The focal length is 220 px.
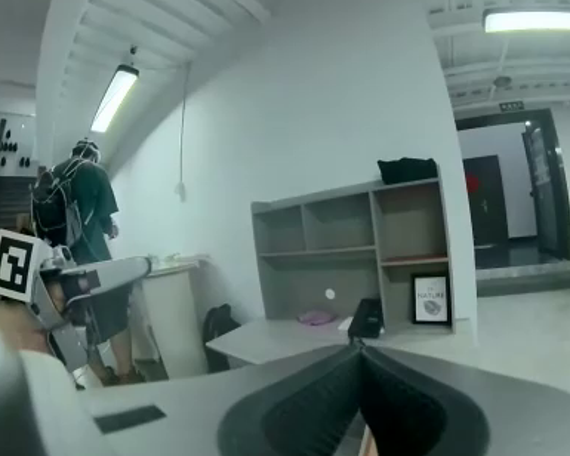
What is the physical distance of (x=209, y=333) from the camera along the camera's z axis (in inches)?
54.06

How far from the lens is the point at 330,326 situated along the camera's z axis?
924 mm

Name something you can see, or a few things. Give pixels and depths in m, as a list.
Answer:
- desk (279, 339): 0.893 m

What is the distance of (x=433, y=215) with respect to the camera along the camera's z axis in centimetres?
73.0

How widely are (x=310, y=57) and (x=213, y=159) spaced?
928 millimetres

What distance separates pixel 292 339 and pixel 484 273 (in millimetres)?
3171

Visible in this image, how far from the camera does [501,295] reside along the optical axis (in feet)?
6.59

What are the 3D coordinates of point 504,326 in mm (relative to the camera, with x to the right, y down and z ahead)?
(2017, 994, 1346)

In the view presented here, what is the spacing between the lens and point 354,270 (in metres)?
0.96

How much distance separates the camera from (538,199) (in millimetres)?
2070

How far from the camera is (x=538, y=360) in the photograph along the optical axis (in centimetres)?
76.0

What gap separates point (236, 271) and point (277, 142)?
826 millimetres

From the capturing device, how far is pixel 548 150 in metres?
1.68

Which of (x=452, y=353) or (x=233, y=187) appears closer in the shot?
(x=452, y=353)

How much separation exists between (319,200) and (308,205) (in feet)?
0.21

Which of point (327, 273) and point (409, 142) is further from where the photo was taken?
point (327, 273)

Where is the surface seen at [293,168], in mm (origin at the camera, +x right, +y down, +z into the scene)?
(38, -308, 1154)

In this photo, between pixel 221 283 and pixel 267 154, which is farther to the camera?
pixel 221 283
